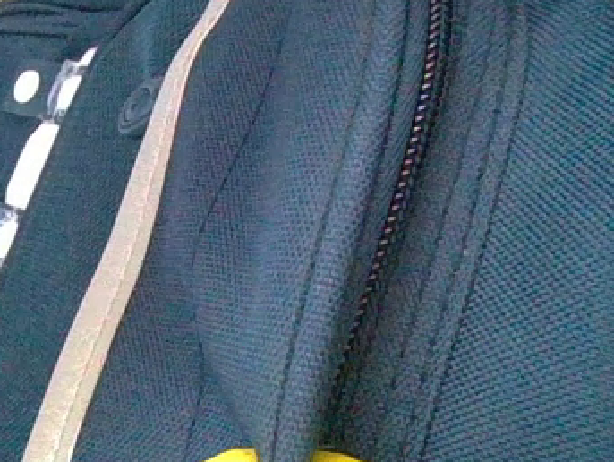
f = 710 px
Given 3 inches, is the student bag at (507,249) nearer the camera than that? Write 1 for yes and 0 for no.
0
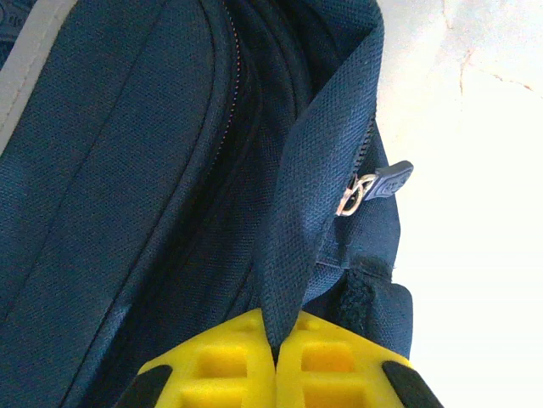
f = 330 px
Given 1.9 inches, is the surface at (284,215) nearer the camera than that? Write 1 for yes and 0 for no.
0
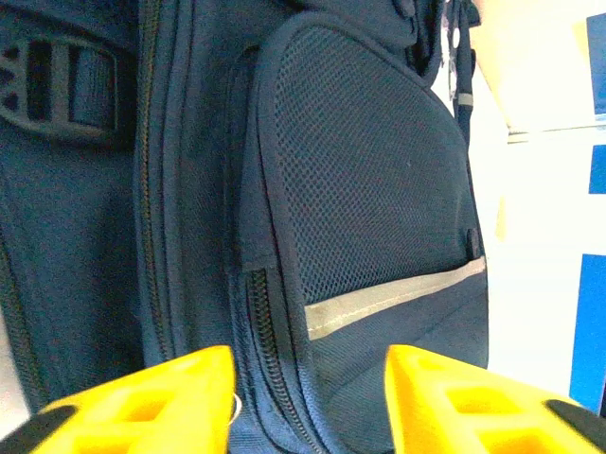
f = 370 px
Given 13 inches, is the surface at (43,138) nearer the camera than that? Write 1 for yes and 0 for no.
1
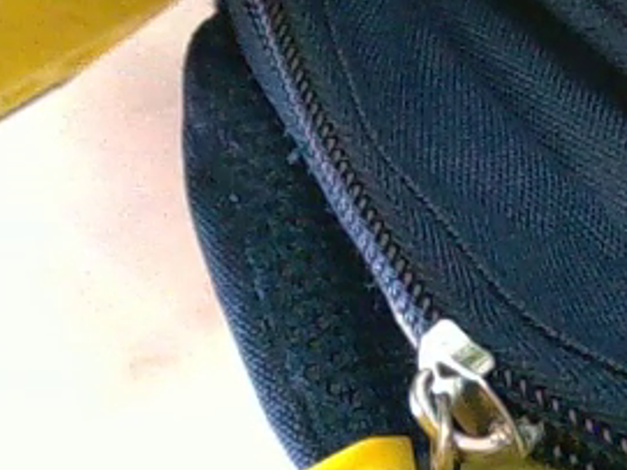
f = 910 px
Given 3.8 inches, is the surface at (35,91) nearer the camera than that? Write 1 for yes and 0 for no.
0
